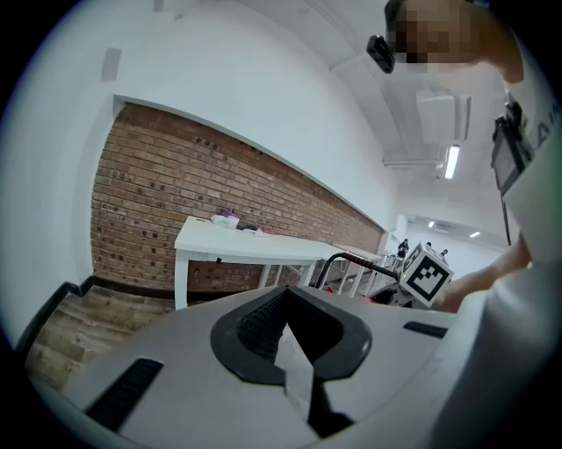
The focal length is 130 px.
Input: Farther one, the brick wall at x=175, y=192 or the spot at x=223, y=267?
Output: spot at x=223, y=267
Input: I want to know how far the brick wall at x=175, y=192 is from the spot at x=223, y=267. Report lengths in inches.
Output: 28.2
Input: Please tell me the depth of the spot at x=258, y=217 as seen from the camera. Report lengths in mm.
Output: 1165
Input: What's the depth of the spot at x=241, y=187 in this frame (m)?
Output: 1.031
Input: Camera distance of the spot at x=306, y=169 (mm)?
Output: 1196
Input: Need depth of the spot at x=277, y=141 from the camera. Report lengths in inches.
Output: 38.5
